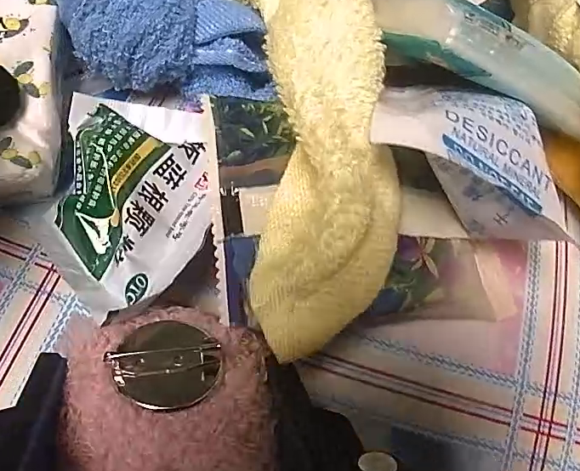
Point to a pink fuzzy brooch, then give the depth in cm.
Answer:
(164, 445), 9.8 cm

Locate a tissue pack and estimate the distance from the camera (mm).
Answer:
(19, 168), 134 mm

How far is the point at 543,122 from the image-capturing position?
152 mm

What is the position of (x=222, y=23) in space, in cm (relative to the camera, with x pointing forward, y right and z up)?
(16.1, -2.0, 6.9)

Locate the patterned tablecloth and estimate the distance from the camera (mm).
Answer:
(571,411), 134 mm

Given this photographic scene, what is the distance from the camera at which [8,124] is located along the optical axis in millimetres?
132

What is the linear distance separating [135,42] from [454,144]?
0.328ft

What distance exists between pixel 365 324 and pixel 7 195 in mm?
113

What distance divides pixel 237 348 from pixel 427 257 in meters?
0.057

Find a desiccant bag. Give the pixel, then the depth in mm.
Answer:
[486,164], 122 mm

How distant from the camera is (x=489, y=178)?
118 millimetres

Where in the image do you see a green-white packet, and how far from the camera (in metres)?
[137, 206], 0.135 metres

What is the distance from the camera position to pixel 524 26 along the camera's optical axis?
0.178 metres

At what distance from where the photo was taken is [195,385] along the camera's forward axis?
105 millimetres

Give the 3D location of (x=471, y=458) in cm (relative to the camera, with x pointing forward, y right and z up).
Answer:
(12.7, 5.2, -5.8)

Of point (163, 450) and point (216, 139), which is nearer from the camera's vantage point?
point (163, 450)

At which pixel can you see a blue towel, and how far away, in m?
(137, 10), 0.148 m

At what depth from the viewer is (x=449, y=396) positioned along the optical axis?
0.136 m

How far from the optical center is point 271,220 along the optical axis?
122 millimetres

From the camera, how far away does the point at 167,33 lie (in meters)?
0.154

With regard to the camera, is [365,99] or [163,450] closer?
[163,450]

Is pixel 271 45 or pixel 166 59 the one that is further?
pixel 166 59

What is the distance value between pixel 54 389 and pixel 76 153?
75 mm
